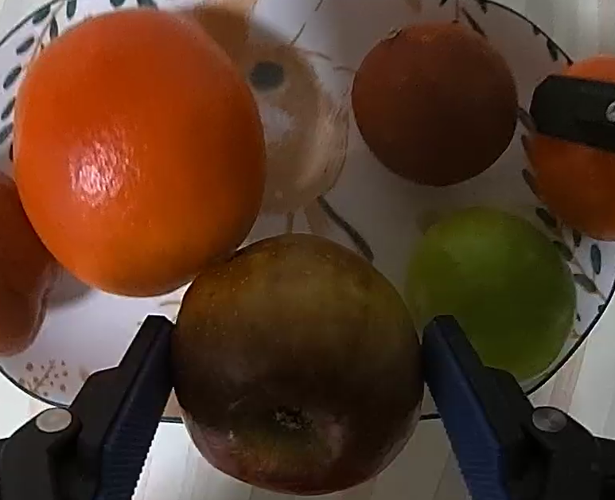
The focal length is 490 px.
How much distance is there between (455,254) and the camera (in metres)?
0.142

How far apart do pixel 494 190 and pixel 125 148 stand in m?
0.142

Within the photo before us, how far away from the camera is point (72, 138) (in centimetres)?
10.7

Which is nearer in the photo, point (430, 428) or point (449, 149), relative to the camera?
point (449, 149)

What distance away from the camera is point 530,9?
19.6 cm

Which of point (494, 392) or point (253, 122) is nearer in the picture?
point (494, 392)

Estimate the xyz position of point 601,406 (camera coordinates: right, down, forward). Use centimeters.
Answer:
(14.2, 8.0, 20.0)

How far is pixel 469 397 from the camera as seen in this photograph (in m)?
0.084

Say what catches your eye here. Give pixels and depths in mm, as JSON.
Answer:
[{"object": "big orange", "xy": [134, 149], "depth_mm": 110}, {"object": "small orange", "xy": [599, 188], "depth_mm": 130}, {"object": "dark reddish-brown apple", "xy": [297, 362], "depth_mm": 93}, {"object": "dark shaded orange", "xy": [433, 103], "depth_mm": 137}, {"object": "patterned plate", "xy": [599, 271], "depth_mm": 172}, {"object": "green apple", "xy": [493, 287], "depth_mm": 135}]

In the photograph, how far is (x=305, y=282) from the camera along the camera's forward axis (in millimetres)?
101

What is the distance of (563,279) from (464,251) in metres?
0.036

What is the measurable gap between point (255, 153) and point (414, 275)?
0.062 m

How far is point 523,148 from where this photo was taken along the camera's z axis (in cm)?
18.6

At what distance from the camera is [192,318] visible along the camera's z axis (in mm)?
106

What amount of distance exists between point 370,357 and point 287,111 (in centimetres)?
11.5

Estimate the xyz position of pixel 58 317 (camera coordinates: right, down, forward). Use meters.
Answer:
(-0.097, 0.028, 0.172)

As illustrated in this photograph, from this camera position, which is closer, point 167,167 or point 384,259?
point 167,167

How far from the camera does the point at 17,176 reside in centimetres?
12.0
